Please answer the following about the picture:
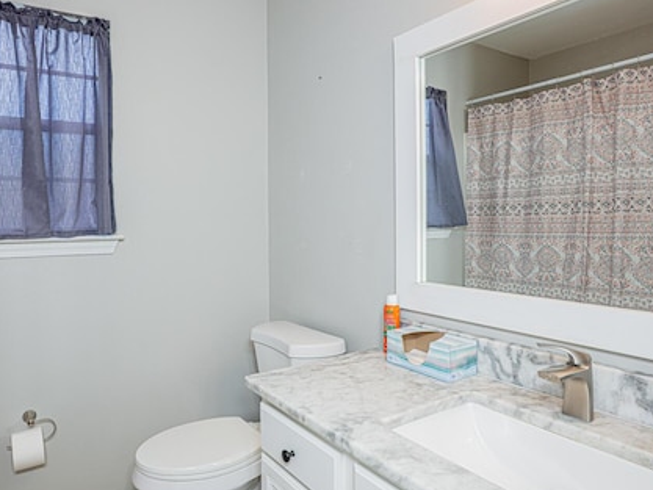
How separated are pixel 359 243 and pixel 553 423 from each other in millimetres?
884

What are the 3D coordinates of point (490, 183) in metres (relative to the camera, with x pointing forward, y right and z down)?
(1.36, 0.46, -0.18)

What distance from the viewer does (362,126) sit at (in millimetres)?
1721

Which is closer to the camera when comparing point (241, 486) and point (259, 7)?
point (241, 486)

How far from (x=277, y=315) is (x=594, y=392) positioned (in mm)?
1416

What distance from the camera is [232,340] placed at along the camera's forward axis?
7.27ft

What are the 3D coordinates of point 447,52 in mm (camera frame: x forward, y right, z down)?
(1427, 359, -588)

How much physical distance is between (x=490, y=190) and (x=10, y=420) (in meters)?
1.90

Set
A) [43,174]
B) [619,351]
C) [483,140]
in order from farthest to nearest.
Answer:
[43,174] → [483,140] → [619,351]

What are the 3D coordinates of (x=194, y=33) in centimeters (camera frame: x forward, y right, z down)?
(204, -62, -98)

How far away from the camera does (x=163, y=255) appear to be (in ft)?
6.53

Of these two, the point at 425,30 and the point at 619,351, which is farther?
the point at 425,30

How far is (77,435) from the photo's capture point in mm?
1798

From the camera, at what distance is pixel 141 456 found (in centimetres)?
153

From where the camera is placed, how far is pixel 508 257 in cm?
132

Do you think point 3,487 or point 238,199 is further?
point 238,199

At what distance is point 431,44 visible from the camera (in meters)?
1.44

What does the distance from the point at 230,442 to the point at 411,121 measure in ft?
4.21

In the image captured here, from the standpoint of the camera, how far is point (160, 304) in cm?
199

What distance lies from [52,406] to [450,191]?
1713mm

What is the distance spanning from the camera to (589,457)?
990 mm

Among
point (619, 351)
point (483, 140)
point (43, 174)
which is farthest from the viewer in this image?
point (43, 174)

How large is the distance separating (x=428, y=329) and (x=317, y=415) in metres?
0.55
